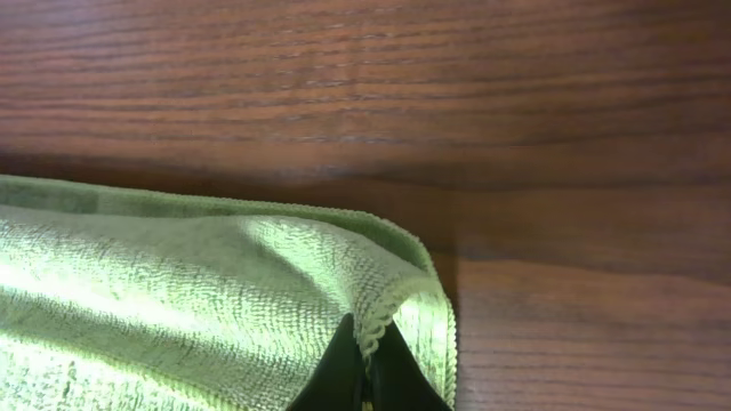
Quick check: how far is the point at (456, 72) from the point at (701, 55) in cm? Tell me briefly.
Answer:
Around 8.1 cm.
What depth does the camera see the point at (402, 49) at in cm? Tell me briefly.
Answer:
Somewhere near 14.9 cm.
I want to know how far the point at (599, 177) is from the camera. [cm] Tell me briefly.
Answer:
13.1 cm, roughly.
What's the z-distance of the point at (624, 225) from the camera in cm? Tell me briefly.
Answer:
The depth is 12.9 cm.
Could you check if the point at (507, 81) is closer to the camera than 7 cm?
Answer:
no
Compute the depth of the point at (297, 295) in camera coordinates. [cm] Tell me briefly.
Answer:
The camera is 13.7 cm from the point at (297, 295).
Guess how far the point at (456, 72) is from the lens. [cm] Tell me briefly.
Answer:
The point at (456, 72) sits about 14.3 cm away.
